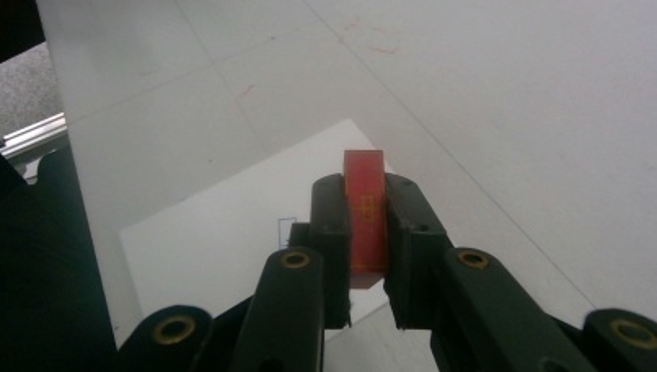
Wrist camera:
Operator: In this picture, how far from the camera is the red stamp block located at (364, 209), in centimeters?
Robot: I'd estimate 9.3cm.
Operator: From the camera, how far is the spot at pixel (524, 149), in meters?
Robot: 0.206m, roughly.
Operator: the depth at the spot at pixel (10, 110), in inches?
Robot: 40.8in or so.
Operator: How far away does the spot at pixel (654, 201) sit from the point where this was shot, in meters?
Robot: It's roughly 0.185m from the lens.
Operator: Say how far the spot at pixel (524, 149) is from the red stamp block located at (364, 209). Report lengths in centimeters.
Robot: I'd say 15.6cm.
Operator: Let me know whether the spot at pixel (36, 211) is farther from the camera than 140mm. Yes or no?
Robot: Yes.
